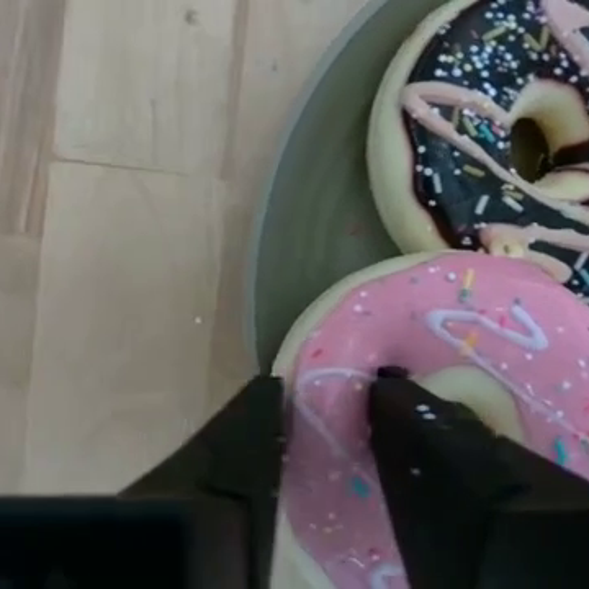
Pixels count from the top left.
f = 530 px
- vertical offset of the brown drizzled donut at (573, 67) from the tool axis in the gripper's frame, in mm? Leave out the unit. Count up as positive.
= 62
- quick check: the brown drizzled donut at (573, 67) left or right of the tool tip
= right
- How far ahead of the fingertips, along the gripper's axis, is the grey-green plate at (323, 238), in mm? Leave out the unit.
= 41
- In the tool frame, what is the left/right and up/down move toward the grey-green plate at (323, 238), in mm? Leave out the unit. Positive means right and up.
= (2, 21)
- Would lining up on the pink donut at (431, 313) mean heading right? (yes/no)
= Yes
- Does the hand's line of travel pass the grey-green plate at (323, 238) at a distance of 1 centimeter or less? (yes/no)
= No
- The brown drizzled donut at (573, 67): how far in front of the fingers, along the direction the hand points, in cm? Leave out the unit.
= 3
